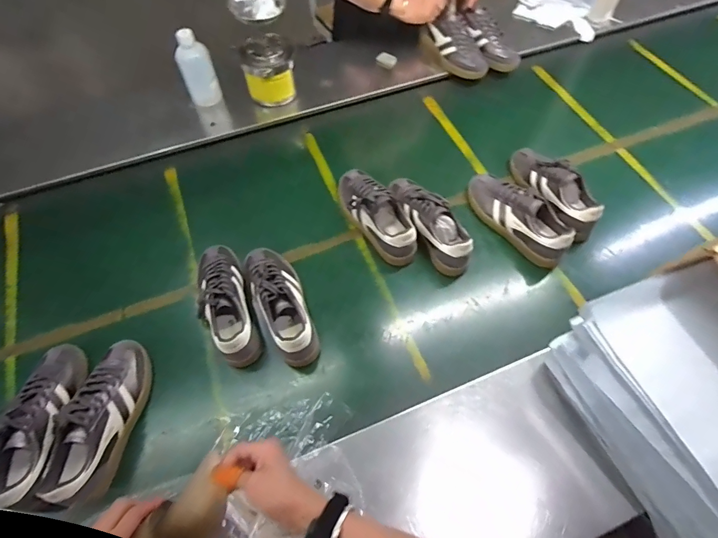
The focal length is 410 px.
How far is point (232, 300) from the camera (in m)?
0.706
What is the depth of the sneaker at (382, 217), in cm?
84.5
